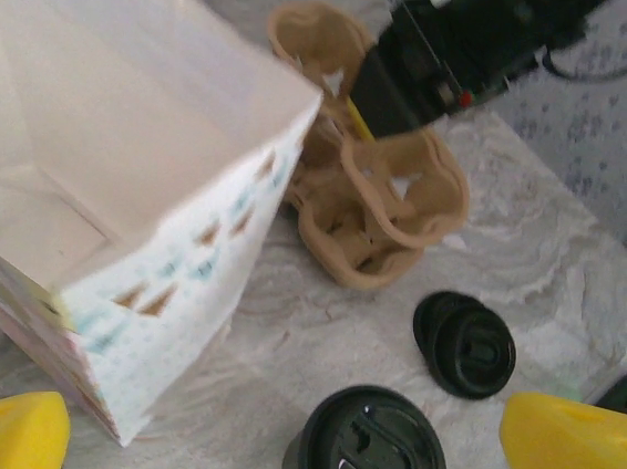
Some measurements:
Which lateral direction should the end effector move to get clear of the paper bag at <111, 142>?
a) right b) left
a
Moving the black lid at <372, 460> toward the paper bag at <111, 142>: is that a move to the left or to the right in this view?
a) right b) left
b
If the goal is to close the gap to the paper bag at <111, 142>, should the gripper travel up or down in the image?
a) up b) down
a
To increase the distance from the black lid, which vertical direction in the image should the gripper take?
a) down b) up
b
